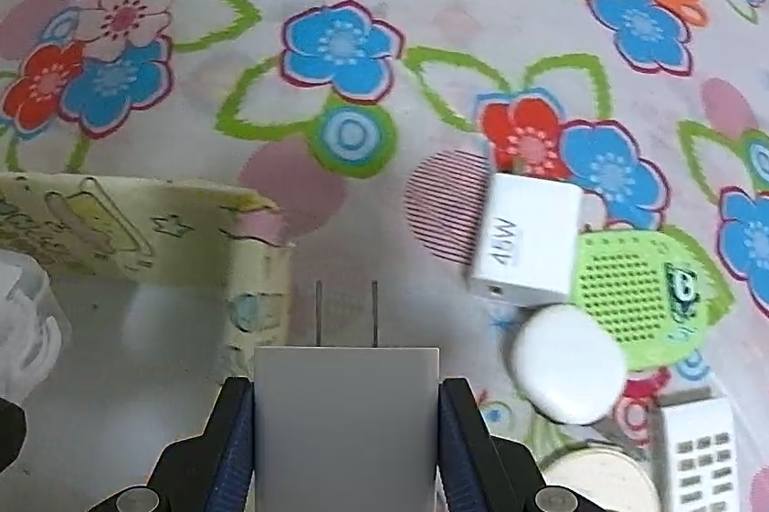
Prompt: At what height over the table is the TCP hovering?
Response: 12.1 centimetres.

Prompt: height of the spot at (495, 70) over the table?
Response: 0.0 centimetres.

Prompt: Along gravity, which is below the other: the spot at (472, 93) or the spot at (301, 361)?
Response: The spot at (472, 93).

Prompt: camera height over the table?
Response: 25.5 centimetres.

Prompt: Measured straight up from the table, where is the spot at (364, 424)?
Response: 13.6 centimetres.

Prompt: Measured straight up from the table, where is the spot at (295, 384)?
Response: 13.6 centimetres.

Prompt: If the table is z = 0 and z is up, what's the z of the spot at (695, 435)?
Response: 1.9 centimetres.

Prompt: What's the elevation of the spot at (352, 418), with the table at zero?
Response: 13.6 centimetres.

